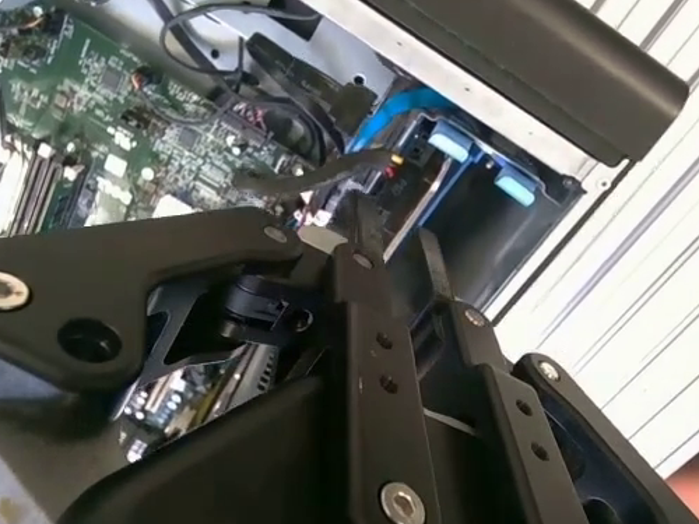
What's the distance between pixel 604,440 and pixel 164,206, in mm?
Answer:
About 337 mm.
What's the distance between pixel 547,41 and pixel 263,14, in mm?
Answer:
About 135 mm.
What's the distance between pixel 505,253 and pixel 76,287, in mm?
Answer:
About 206 mm.
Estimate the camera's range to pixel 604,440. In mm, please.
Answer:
Depth: 101 mm.
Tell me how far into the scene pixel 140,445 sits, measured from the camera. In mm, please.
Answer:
I'd estimate 472 mm.
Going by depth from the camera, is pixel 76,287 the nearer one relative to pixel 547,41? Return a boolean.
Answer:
True
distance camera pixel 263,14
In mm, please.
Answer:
I'd estimate 254 mm.
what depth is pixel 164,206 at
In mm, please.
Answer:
About 381 mm from the camera.
